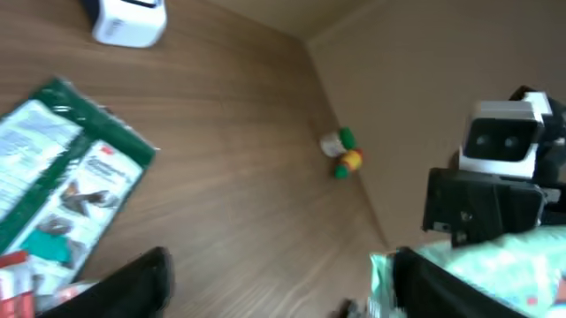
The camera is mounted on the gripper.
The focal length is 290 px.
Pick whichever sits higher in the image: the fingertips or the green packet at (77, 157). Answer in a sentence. In the image, the green packet at (77, 157) appears higher than the fingertips.
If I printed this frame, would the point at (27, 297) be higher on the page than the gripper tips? No.
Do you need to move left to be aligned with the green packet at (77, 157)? yes
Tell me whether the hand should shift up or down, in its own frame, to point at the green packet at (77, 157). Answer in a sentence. Shift down.
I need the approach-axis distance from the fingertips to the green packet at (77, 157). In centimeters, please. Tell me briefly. Looks like 20.1 centimeters.
